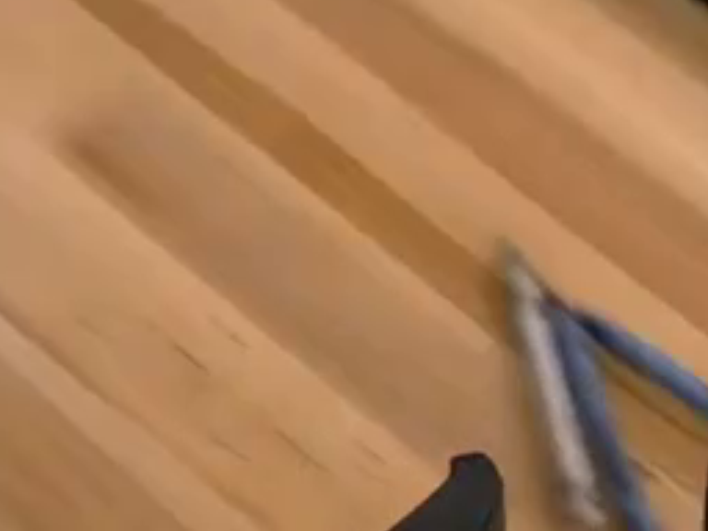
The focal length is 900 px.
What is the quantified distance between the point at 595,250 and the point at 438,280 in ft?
0.172

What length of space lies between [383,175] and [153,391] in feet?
0.322

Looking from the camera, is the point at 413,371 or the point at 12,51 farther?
the point at 12,51

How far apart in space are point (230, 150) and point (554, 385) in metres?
0.130

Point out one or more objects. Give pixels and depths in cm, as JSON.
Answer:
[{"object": "wooden table", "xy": [134, 344], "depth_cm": 29.0}, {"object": "blue crayons", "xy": [598, 418], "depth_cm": 26.2}]

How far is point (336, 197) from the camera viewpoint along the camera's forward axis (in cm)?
29.9

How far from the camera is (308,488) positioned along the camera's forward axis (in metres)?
0.270

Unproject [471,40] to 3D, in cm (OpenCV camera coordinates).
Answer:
(4.2, -7.7, 31.3)

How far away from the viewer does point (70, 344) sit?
0.291 metres

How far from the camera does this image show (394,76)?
31.1 centimetres

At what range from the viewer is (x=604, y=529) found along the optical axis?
25.8 centimetres

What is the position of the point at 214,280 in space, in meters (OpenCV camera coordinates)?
(-0.042, 0.005, 0.294)

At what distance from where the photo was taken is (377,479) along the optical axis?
269 millimetres

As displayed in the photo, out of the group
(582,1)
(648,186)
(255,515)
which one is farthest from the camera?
(582,1)

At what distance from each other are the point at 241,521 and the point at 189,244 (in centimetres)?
8.8

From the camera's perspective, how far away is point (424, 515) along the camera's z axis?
8.4 cm

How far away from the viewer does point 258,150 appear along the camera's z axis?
30.6cm

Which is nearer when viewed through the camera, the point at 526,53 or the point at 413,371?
the point at 413,371
